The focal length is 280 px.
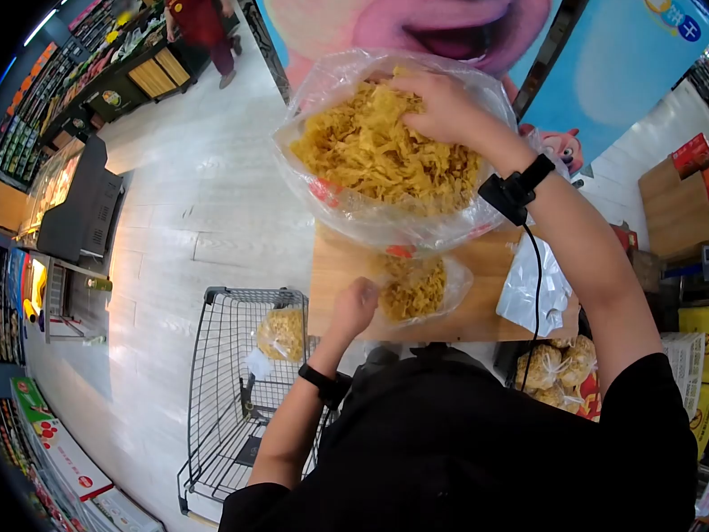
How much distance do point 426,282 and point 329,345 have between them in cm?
31.9

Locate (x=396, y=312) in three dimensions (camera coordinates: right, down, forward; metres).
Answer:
(0.100, 0.110, 0.642)

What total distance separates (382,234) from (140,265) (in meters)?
2.333

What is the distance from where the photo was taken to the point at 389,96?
0.287 meters

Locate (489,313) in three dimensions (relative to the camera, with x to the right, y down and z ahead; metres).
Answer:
(0.367, 0.132, 0.685)

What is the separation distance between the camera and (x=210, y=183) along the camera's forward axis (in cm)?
176.8

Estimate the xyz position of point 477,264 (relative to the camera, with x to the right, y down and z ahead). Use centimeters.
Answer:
(33.5, -0.5, 70.1)

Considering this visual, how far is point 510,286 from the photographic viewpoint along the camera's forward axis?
667mm

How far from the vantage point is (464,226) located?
1.185ft

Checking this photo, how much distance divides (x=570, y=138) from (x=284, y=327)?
1.042 meters

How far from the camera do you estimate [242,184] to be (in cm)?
167.4

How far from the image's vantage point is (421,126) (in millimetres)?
293

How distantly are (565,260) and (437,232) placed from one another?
0.577 feet

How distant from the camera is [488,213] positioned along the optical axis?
34.9cm

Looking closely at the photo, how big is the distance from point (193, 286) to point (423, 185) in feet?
5.637

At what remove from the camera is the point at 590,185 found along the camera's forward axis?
5.184 feet

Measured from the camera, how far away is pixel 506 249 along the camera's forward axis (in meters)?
0.689

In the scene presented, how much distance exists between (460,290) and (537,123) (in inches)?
17.69
